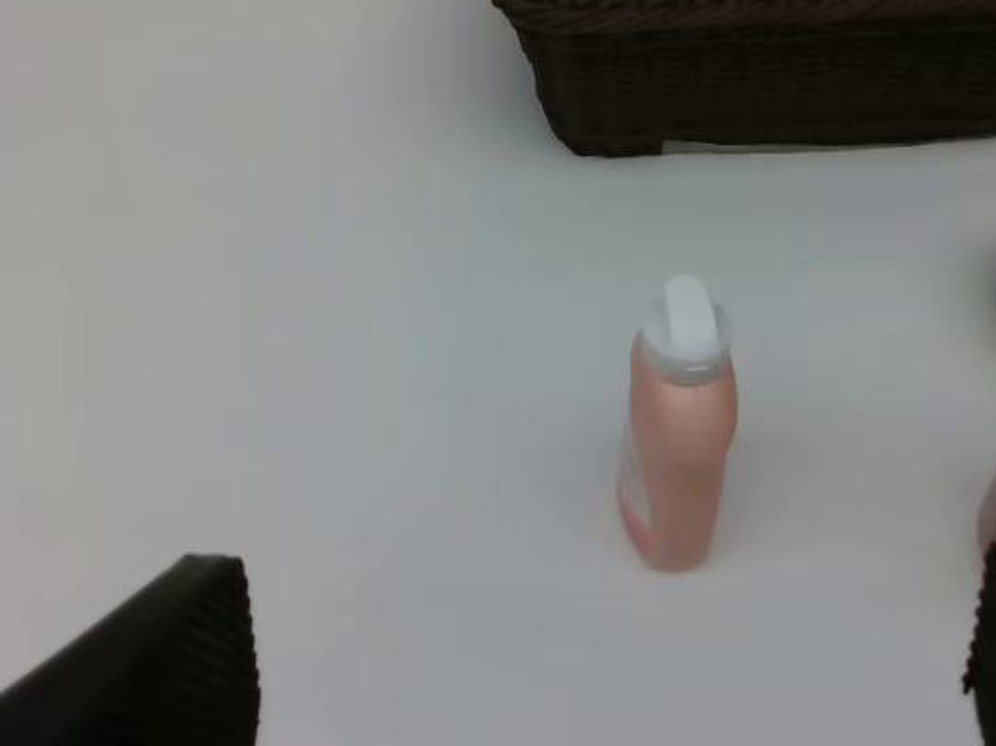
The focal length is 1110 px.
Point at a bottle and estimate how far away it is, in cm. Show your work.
Pixel: (680, 429)
Edge pixels: (630, 418), (734, 429)
Size in pixels = √((734 - 630)² + (429 - 418)²) = 105 px
Physical size ≈ 3.4 cm
Distance = focal length × physical size / size in pixels = 1110 × 3.4 / 105 = 35.9 cm
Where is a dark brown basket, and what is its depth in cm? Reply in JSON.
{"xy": [697, 2], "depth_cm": 45.1}
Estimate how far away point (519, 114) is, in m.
0.557
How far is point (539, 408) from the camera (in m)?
0.446
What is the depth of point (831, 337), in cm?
47.3
